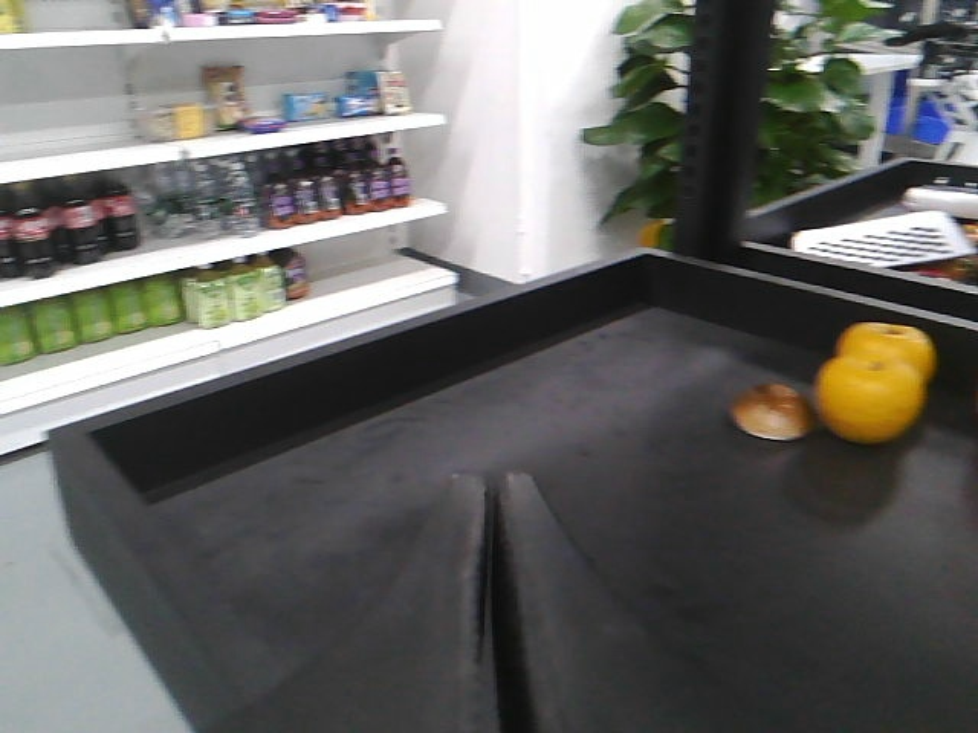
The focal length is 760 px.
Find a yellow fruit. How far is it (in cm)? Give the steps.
Location: (867, 397)
Edges: (864, 441), (874, 359)
Apparent size = √((874 - 864)² + (441 - 359)²) = 83 px
Actual size ≈ 7.2 cm
Distance = focal length · actual size / apparent size = 760 · 7.2 / 83 = 65.9 cm
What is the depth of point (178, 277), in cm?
218.6
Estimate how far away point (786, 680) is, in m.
0.438
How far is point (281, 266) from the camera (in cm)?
234.7
